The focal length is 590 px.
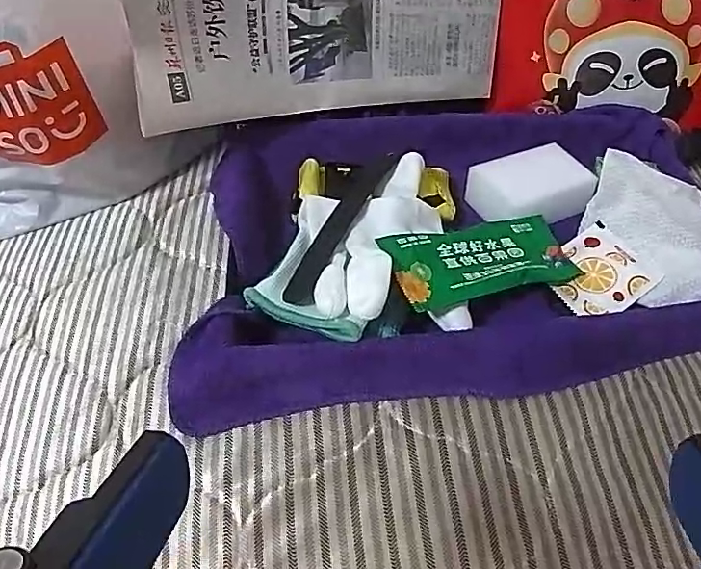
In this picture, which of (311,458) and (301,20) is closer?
(311,458)

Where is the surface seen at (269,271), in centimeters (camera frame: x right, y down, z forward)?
(-4.9, -0.7, 35.3)

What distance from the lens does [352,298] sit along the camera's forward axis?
288mm

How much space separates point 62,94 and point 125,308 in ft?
0.464

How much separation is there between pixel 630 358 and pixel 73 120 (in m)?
0.373

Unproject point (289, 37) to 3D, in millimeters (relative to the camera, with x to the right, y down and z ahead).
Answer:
(-46, -172, 388)

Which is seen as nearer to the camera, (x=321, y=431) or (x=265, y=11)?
(x=321, y=431)

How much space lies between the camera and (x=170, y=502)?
10.4cm

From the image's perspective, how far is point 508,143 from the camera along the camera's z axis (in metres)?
0.433

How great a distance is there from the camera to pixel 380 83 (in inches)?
16.36

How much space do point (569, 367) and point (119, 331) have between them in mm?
266

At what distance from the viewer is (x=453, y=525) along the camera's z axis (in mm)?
261

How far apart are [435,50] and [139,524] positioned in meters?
0.389

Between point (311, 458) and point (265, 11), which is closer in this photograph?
point (311, 458)

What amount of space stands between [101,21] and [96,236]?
0.160 m

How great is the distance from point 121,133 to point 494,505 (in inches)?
13.02

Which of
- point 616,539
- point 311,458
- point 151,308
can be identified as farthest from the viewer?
point 151,308

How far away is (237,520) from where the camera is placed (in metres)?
0.269

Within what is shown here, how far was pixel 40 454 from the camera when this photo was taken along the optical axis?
0.292 metres

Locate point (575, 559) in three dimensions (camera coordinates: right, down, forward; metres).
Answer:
(0.102, 0.132, 0.243)

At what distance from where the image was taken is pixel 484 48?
40.6 cm

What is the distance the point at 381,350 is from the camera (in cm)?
29.1

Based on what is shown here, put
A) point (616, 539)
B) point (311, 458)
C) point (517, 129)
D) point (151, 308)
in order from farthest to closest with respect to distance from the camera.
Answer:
1. point (517, 129)
2. point (151, 308)
3. point (311, 458)
4. point (616, 539)
